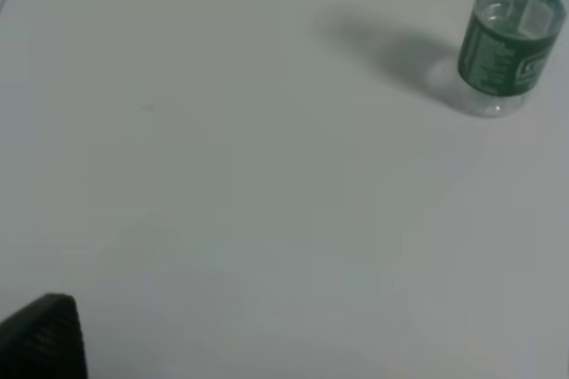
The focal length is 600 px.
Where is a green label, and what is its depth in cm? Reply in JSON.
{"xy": [511, 39], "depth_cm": 38.7}
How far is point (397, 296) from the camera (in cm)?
36.2
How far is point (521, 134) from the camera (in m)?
0.442
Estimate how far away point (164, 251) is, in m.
0.384
